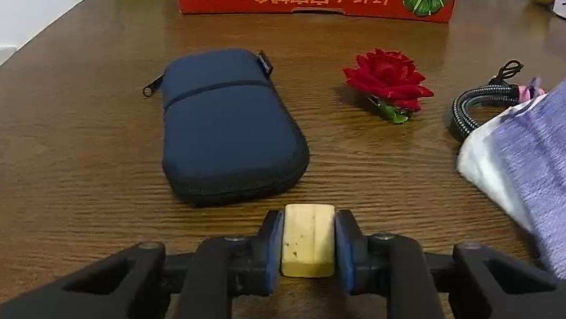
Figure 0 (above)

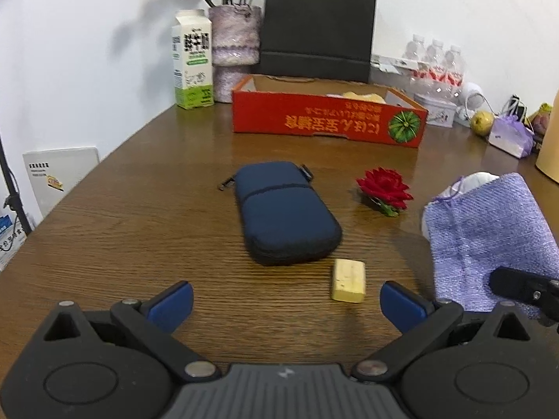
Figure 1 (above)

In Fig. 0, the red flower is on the right.
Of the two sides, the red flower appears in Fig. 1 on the right.
